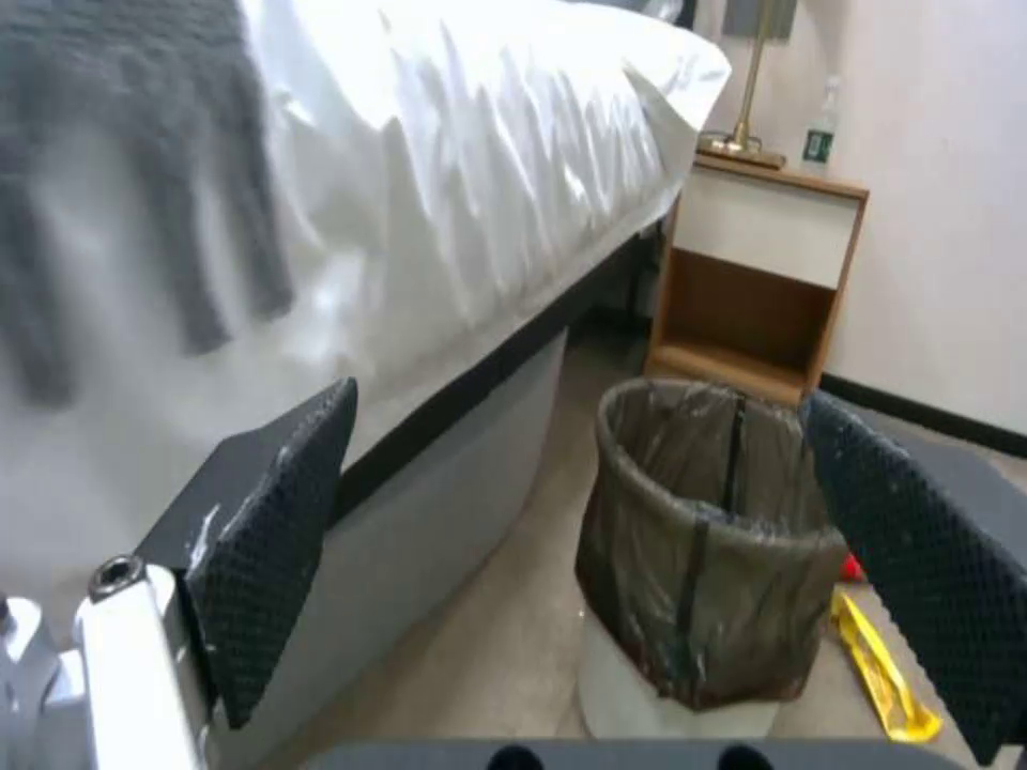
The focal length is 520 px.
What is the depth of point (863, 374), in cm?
137.2
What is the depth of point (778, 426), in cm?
55.8
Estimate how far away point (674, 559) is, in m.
0.407
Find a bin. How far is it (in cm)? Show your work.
Position in the image: (702, 557)
Opposite edges: (581, 528), (838, 567)
Size in the image = sqrt((838 - 581)^2 + (567 - 528)^2) = 260 px
Real size ≈ 21.1 cm
Distance = focal length * real size / size in the image = 520 * 21.1 / 260 = 42.2 cm
